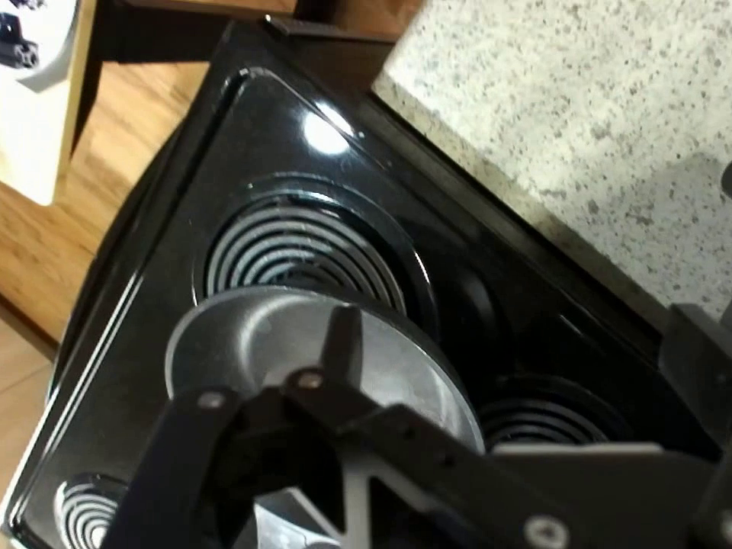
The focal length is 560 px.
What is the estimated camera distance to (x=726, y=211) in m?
0.398

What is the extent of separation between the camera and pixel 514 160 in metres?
0.439

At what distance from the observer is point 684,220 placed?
0.410 m

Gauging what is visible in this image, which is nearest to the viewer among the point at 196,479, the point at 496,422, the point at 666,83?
the point at 196,479

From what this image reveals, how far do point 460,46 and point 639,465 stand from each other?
39.5 centimetres

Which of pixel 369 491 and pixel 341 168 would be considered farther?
pixel 341 168

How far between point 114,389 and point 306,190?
1.111ft

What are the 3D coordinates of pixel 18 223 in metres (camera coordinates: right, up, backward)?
(-1.134, 0.169, -1.942)

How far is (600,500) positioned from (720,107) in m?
0.397

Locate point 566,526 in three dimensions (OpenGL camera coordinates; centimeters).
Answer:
(2.5, -3.2, -6.8)

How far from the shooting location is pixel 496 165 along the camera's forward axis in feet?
1.456

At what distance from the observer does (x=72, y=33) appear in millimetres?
635

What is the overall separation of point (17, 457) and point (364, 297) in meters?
1.649

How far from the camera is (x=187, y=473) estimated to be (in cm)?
9.1

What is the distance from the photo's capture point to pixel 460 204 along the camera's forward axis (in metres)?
0.410

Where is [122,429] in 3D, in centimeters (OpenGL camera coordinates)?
(-26.8, -17.2, -64.4)

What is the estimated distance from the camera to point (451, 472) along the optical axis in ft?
0.270

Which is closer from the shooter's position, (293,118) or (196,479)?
(196,479)

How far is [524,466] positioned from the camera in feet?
0.306

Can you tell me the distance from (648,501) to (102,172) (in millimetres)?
1897

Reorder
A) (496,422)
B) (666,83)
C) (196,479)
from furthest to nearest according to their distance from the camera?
(496,422) > (666,83) > (196,479)

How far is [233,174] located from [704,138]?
0.368m
